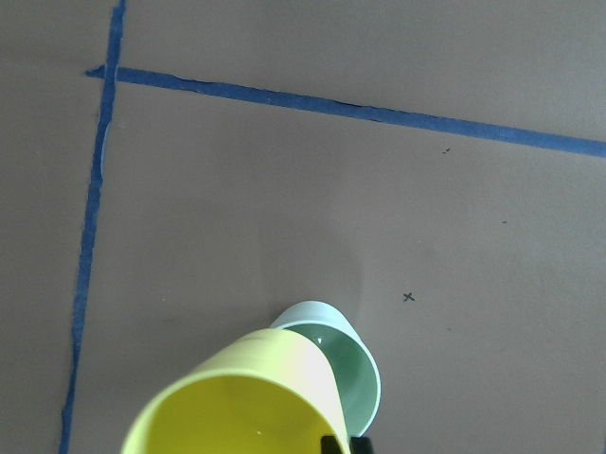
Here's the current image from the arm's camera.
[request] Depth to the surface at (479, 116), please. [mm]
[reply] 301 millimeters.
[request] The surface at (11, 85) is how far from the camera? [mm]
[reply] 311 millimeters.
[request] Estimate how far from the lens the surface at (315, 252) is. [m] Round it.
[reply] 0.31 meters.
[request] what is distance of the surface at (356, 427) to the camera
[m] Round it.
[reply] 0.24 meters.
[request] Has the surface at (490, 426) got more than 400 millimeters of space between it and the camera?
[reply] No.
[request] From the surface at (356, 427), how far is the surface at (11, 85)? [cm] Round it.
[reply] 32 centimeters.
